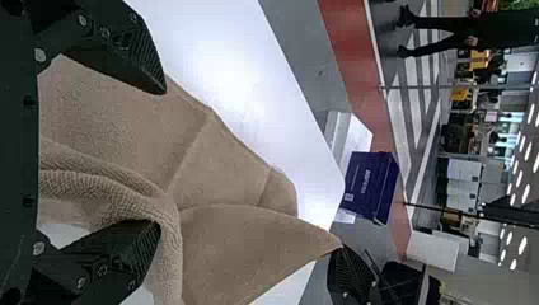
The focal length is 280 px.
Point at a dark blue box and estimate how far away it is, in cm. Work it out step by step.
Position in the image: (371, 178)
Edges: (363, 217), (377, 152)
Apparent span = √((377 − 363)² + (217 − 152)²) = 66 px
Physical span ≈ 50.9 cm
Depth = focal length × physical span / apparent span = 280 × 50.9 / 66 = 215.9 cm
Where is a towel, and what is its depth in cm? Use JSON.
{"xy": [145, 156], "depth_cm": 32.2}
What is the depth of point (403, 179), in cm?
476.4
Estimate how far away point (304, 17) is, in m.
1.96
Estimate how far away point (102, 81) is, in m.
0.28
